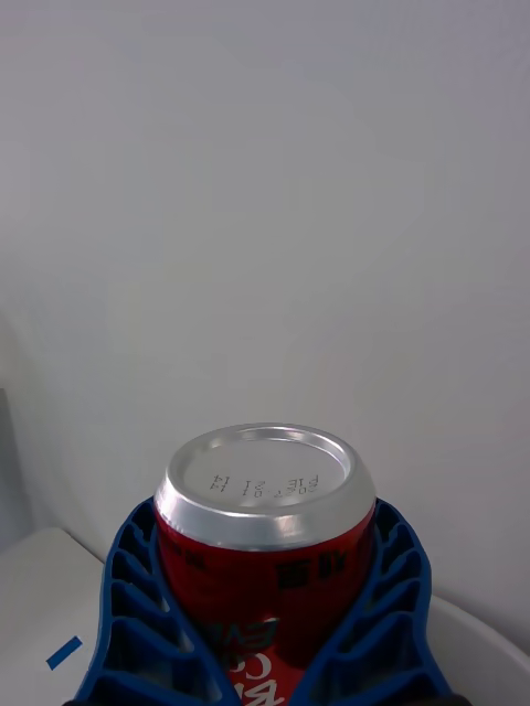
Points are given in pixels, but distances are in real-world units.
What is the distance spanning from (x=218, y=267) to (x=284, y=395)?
78mm

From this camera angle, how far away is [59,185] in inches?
12.52

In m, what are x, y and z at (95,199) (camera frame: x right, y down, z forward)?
(-0.114, -0.105, 0.292)

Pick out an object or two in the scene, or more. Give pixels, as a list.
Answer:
- red can (265, 539)

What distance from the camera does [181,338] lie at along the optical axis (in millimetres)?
279

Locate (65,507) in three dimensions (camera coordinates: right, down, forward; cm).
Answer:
(-28.4, 22.1, 61.7)

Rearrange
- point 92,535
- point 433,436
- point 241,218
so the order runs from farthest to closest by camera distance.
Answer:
1. point 92,535
2. point 241,218
3. point 433,436

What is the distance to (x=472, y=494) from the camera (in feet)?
0.61

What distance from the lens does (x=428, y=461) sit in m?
0.19

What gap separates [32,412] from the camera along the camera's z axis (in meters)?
0.56

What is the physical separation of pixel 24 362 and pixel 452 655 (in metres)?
0.50

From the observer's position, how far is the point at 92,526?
0.57m

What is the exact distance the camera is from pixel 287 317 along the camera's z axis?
0.21m

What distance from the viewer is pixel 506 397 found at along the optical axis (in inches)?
6.36

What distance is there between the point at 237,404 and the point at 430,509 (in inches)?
4.76

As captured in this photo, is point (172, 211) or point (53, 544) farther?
point (53, 544)

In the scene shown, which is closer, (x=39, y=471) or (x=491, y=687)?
(x=491, y=687)

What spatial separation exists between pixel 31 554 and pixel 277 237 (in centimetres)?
66.2
